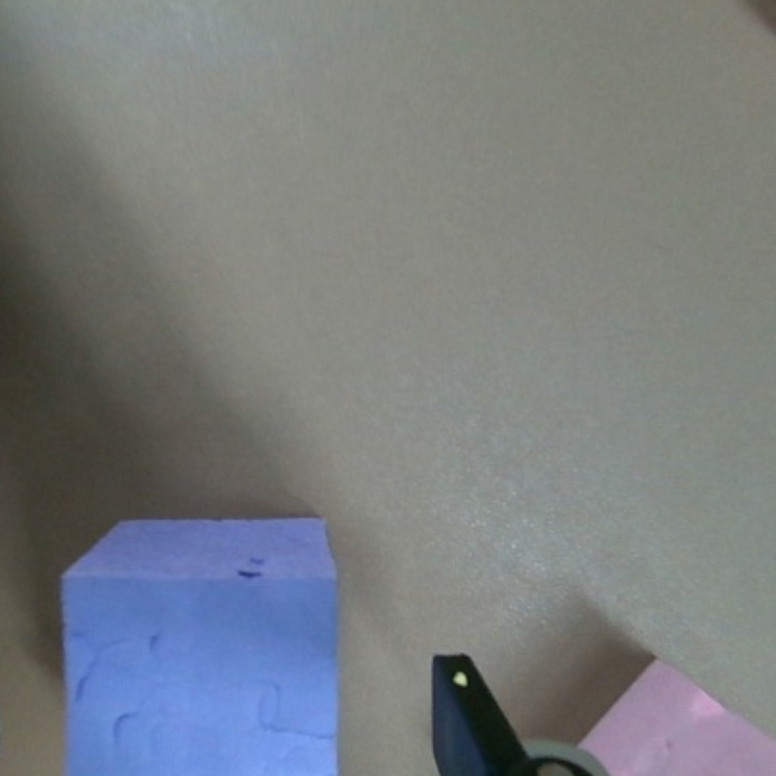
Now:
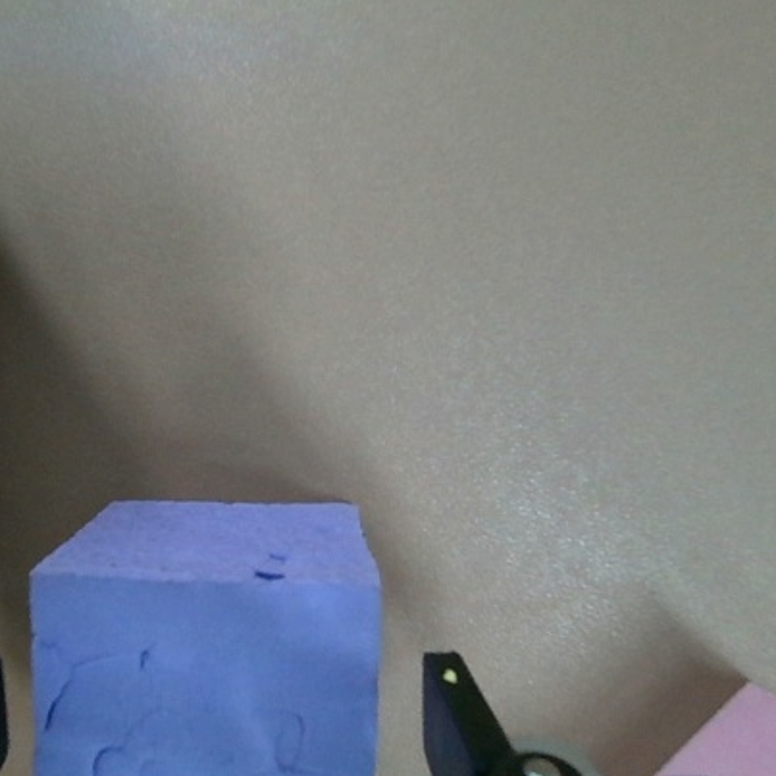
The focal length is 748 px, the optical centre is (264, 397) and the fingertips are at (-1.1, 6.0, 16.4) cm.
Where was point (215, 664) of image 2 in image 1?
[209, 645]
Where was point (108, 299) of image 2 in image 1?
[113, 352]
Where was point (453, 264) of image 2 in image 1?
[399, 317]
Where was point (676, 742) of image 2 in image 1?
[599, 710]
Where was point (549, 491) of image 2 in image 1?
[485, 504]
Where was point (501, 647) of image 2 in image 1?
[449, 636]
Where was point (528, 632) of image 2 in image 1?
[471, 622]
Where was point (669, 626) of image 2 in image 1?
[588, 614]
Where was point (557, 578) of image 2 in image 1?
[494, 576]
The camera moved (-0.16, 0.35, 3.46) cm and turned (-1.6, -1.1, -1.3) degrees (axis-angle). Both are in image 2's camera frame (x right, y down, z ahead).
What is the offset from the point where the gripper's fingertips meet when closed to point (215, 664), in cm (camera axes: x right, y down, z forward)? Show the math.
In image 1: (209, 645)
Lens distortion: small
Corrected for the turn = (209, 645) rotated by (1.6, 1.1, 1.3) degrees = (219, 621)
Disparity in y = 621 - 664 = -43 px
Pixels from centre = 621 - 397 = 224 px
Depth = (focal length · move down - pixels from centre · move ahead) / disparity = (748 · 0.35 - 224 · 3.46) / (-43) = (261.8 - 775.04) / (-43) = -513.24 / (-43) = 11.9 cm
Right of the camera = (x - centre x) · depth / focal length = (215 - 264) · 11.9 / 748 = -0.8 cm
Down from the camera = (y - centre y) · depth / focal length = (664 - 397) · 11.9 / 748 = 4.2 cm
Offset = (right, down, depth) - fingertips = (-0.8, 4.2, 11.9) - (-1.1, 6.0, 16.4) = (0.3, -1.8, -4.5) cm
Between the fingers? no
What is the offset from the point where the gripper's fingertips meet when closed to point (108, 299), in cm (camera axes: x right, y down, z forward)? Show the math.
In image 1: (113, 352)
Lens distortion: small
Corrected for the turn = (113, 352) rotated by (1.6, 1.1, 1.3) degrees = (129, 328)
Disparity in y = 328 - 299 = 29 px
Pixels from centre = 328 - 397 = -69 px
Depth = (focal length · move down - pixels from centre · move ahead) / disparity = (748 · 0.35 - (-69) · 3.46) / 29 = (261.8 - (-238.74)) / 29 = 500.54 / 29 = 17.3 cm
Right of the camera = (x - centre x) · depth / focal length = (108 - 264) · 17.3 / 748 = -3.6 cm
Down from the camera = (y - centre y) · depth / focal length = (299 - 397) · 17.3 / 748 = -2.3 cm
Offset = (right, down, depth) - fingertips = (-3.6, -2.3, 17.3) - (-1.1, 6.0, 16.4) = (-2.5, -8.3, 0.9) cm
Between the fingers? no
